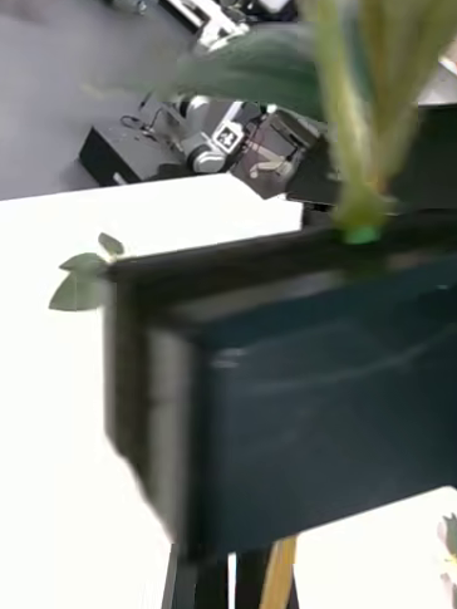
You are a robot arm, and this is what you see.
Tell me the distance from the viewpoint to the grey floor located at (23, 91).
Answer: approximately 8.2 feet
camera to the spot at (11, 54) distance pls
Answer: approximately 8.9 feet
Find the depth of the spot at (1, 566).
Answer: approximately 1.0 feet
